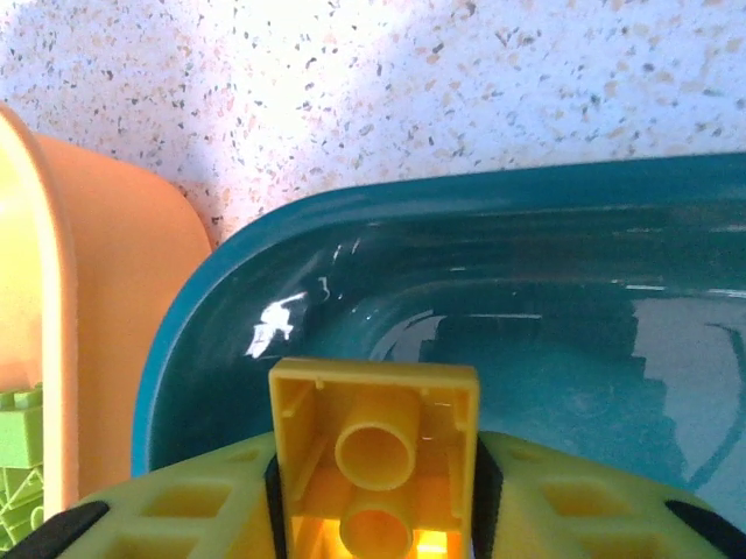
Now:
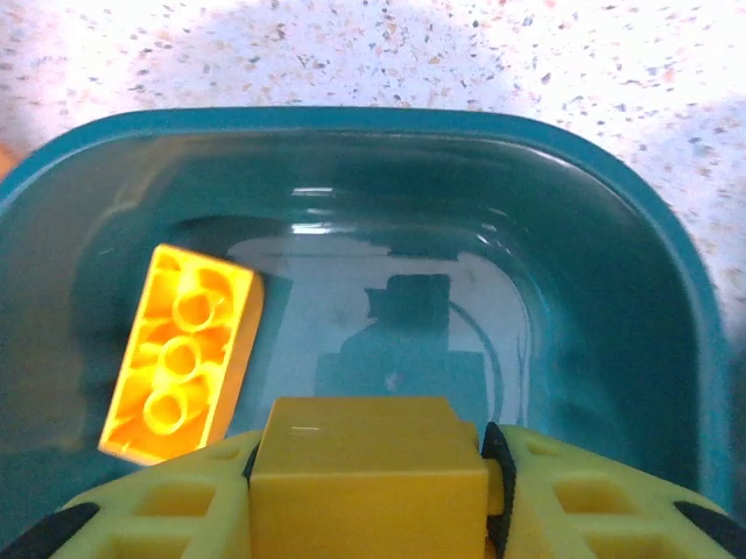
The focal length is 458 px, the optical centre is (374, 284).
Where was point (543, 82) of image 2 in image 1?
out of view
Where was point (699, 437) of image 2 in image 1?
out of view
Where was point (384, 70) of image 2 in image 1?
[624, 30]
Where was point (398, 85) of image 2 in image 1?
[648, 49]
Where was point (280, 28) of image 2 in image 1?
[469, 0]
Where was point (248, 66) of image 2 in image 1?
[430, 58]
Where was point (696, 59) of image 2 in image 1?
out of view
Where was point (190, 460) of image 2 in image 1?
on the gripper
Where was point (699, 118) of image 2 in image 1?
out of view
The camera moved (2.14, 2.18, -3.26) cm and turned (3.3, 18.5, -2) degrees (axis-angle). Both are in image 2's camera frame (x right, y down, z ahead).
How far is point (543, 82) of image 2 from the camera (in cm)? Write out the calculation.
Match in image 1: out of view, so can't triangulate
Depth by eye ~ 15.7 cm
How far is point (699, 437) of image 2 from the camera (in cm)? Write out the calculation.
Match in image 1: out of view, so can't triangulate
Depth by eye ~ 9.2 cm
